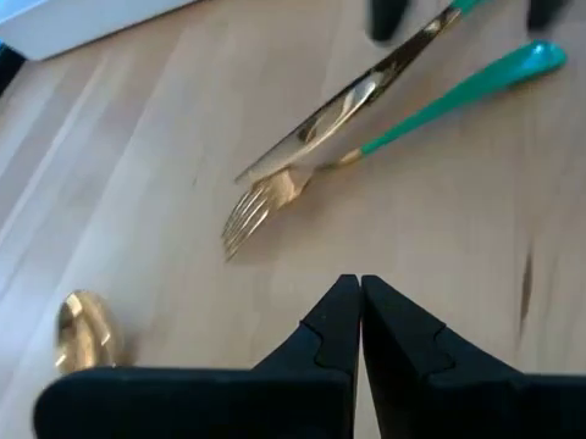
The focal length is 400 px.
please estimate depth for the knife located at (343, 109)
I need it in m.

Approx. 0.177 m

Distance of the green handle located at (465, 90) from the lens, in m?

Approx. 0.172 m

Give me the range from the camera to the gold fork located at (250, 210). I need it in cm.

Approx. 19.7 cm

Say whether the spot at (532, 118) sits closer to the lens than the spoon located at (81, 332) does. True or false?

True

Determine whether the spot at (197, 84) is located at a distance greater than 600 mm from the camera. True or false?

False

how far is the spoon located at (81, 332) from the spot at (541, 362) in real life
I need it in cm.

Approx. 18.9 cm

